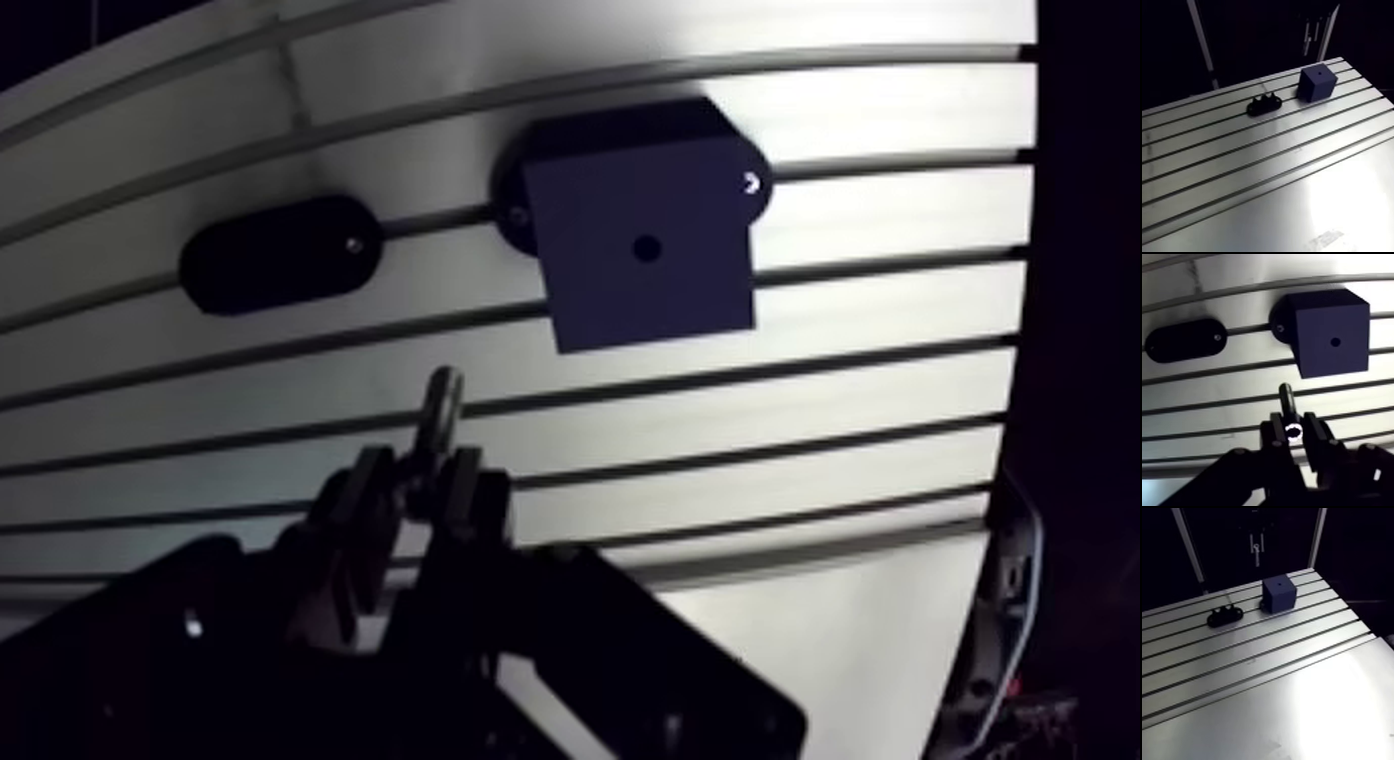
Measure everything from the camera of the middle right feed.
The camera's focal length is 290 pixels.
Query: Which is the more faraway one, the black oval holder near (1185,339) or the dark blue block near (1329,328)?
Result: The black oval holder.
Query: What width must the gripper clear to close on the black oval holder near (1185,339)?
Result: 4.6cm.
